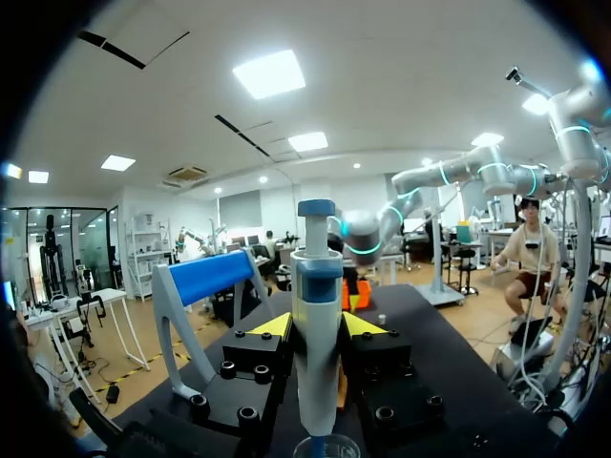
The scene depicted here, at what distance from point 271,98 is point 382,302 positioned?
2.366 m

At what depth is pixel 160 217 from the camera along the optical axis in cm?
396.5

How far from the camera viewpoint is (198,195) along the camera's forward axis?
16.772 ft

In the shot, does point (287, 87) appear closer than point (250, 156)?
Yes

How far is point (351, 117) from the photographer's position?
100.89 inches

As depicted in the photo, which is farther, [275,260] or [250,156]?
[275,260]

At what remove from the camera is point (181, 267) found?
273 millimetres

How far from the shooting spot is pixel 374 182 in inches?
214.03

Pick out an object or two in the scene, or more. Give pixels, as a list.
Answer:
- pipette (318, 278)

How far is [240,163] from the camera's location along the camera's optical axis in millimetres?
3847

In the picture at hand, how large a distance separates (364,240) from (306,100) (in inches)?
90.04

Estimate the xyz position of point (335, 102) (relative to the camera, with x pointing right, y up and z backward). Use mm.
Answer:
(261, 1744, -2158)

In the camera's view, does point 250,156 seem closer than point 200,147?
No

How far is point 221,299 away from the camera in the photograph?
186.5 cm

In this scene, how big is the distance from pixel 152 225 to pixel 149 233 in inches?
8.64

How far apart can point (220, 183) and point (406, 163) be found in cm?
466.5

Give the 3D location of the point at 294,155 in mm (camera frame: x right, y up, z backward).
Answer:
(-420, 1717, -3886)

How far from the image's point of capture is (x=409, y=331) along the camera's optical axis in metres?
0.481
